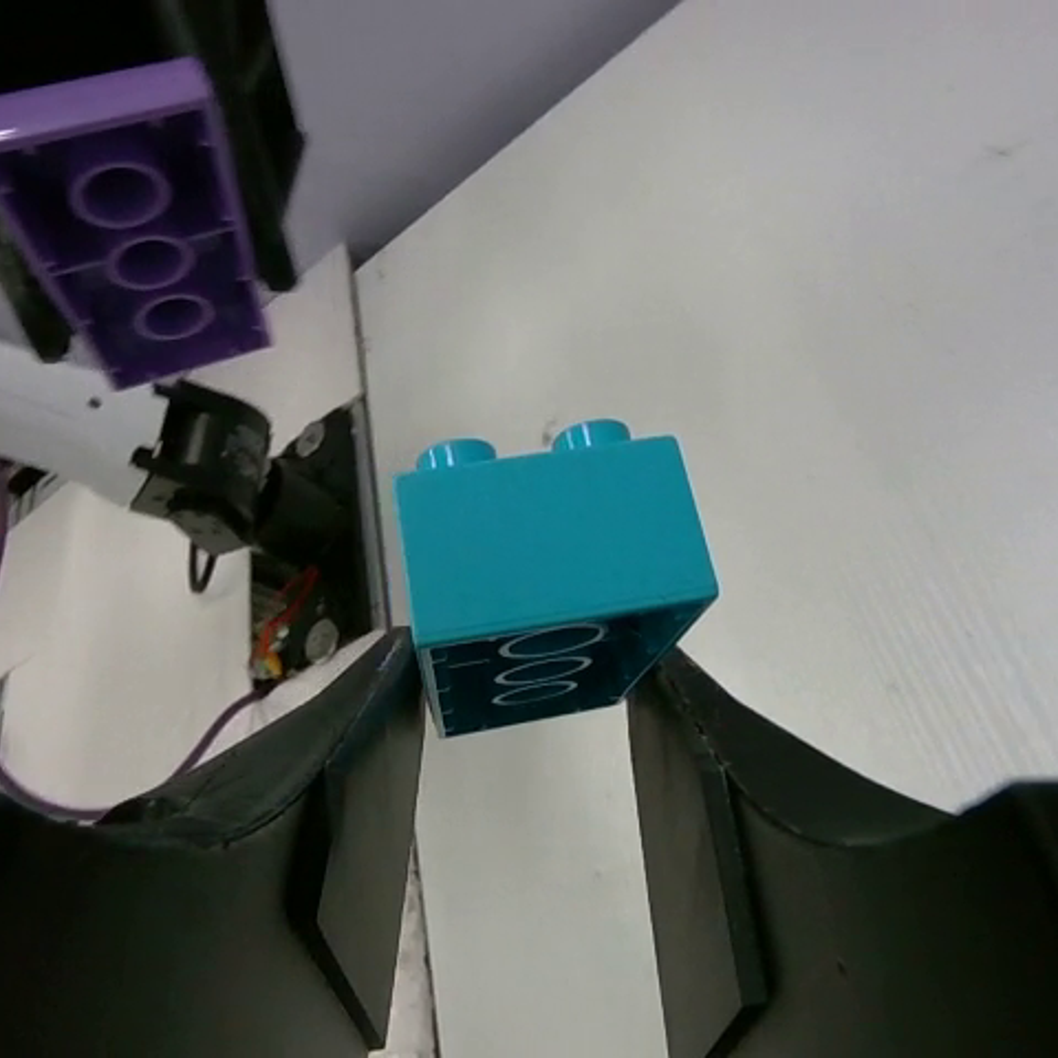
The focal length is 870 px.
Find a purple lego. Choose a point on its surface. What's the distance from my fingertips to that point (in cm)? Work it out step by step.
Where the fingertips would meet: pixel (526, 647), depth ≈ 14.9 cm
Purple lego: pixel (104, 170), depth ≈ 11.6 cm
Ahead = object depth - fingertip depth = 11.6 - 14.9 = -3.3 cm
Right of the fingertips ≈ -5.7 cm
Down from the fingertips ≈ -6.8 cm
Straight-line distance = √(ahead² + right² + down²) = √((-3.3)² + (-5.7)² + (-6.8)²) = 9.5 cm
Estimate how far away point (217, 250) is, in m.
0.140
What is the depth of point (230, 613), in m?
0.654
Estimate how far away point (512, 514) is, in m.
0.092
